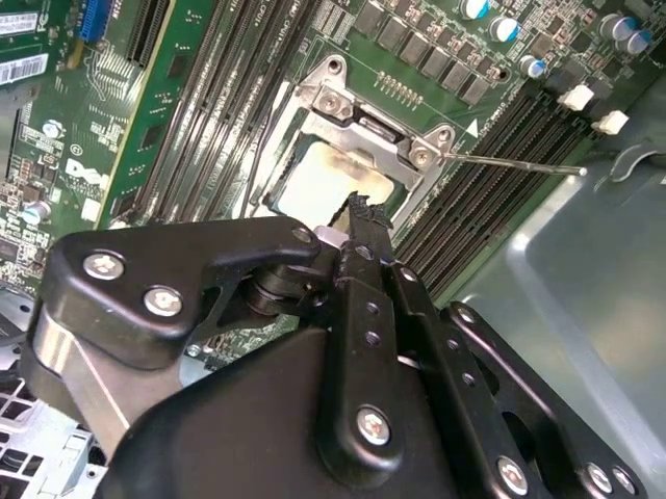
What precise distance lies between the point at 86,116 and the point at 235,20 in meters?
0.077

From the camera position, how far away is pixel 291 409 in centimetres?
6.6

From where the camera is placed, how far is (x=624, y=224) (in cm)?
16.2

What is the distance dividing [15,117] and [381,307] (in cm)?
17.9

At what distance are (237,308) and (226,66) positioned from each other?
0.106 meters

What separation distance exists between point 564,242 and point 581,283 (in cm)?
2.4

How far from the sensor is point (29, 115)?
174 millimetres

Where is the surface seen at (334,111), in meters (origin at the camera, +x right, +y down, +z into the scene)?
(0.001, -0.057, 0.172)

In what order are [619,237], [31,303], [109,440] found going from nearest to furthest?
[109,440], [619,237], [31,303]

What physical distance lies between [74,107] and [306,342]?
0.518 feet

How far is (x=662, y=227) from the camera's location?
14.8cm

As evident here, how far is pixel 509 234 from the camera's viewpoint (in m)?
0.210

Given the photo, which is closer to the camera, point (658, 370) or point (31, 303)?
point (658, 370)

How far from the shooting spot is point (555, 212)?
0.198 m

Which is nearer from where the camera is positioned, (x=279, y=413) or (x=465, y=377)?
(x=279, y=413)

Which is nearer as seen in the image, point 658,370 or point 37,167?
point 658,370

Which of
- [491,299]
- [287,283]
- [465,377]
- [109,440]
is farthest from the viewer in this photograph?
[491,299]

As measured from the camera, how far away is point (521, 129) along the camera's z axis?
0.179 m

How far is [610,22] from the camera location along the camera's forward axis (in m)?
0.155

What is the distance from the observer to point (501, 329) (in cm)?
19.3

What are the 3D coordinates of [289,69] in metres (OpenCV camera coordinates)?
(-0.017, -0.072, 0.165)

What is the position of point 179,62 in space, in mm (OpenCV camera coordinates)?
(-55, -67, 148)

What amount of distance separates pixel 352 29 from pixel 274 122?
0.157 feet
